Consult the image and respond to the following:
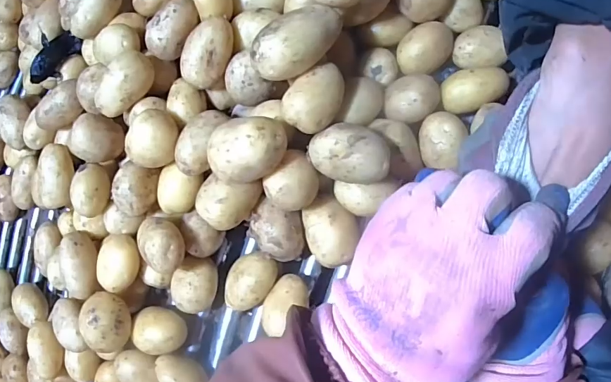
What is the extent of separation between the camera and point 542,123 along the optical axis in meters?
0.199

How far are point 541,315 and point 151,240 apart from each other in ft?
0.981

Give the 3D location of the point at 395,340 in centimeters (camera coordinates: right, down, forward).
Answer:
(3.6, 6.2, 17.0)

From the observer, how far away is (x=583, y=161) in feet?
0.628

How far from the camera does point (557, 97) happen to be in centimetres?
19.2

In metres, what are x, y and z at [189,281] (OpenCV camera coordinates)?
(-0.110, 0.079, 0.386)

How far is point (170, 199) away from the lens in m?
0.375

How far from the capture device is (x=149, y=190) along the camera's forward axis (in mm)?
376

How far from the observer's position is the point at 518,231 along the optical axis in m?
0.164

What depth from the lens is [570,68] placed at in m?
0.185

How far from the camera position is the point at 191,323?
1.363 ft

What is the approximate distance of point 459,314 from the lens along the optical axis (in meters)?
0.155

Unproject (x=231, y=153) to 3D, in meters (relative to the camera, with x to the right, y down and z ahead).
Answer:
(-0.055, -0.027, 0.314)
